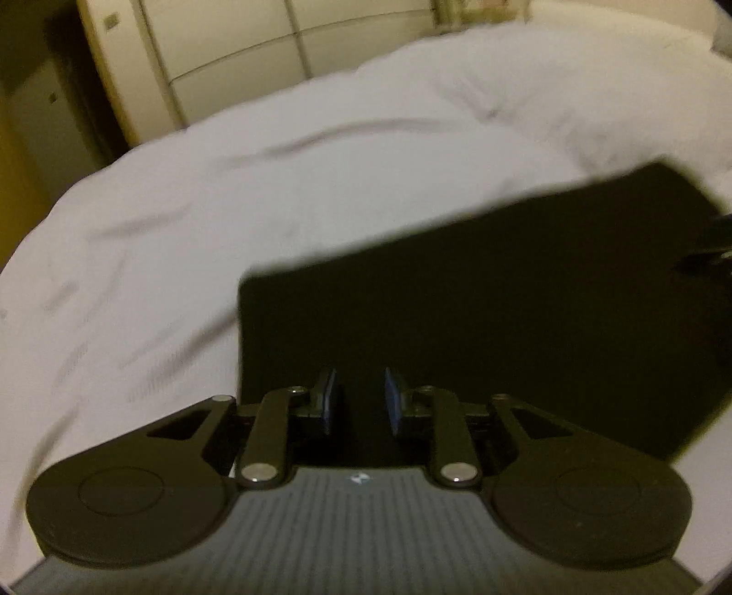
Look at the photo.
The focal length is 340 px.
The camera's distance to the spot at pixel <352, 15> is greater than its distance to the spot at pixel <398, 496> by 142 cm.
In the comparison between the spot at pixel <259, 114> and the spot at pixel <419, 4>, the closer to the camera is the spot at pixel <259, 114>.
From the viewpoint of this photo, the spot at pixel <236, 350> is 21 cm away.
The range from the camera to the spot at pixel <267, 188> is 37 cm.
